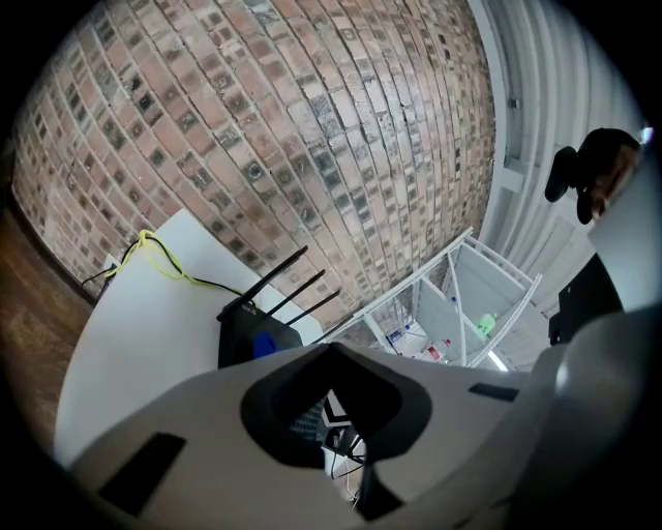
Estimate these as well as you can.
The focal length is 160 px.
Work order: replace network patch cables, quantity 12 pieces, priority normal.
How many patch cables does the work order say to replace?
The work order says to replace 12 pieces.
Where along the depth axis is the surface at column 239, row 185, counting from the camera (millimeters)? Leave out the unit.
374
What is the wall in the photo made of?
Reddish bricks
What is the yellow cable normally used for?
Carrying a wired network connection
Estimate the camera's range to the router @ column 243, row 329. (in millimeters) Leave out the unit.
270
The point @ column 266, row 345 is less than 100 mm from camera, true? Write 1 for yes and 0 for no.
0
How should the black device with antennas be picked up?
By its body, not the antennas
